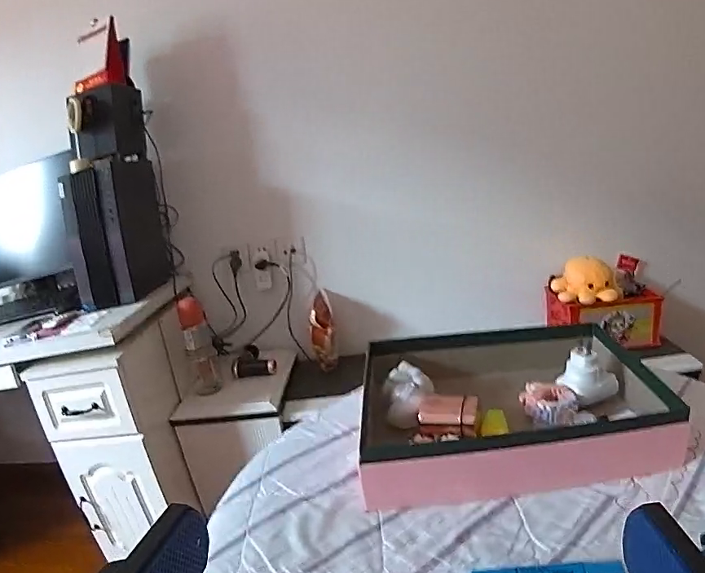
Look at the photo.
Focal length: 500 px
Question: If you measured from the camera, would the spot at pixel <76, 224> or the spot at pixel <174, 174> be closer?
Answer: the spot at pixel <76, 224>

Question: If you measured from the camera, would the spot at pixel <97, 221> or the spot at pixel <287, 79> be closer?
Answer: the spot at pixel <97, 221>

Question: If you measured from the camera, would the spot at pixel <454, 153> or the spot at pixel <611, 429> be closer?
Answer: the spot at pixel <611, 429>

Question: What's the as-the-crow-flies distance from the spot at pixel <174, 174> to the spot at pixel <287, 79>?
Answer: 43.9 centimetres

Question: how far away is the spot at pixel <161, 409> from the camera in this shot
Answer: 118.2 centimetres

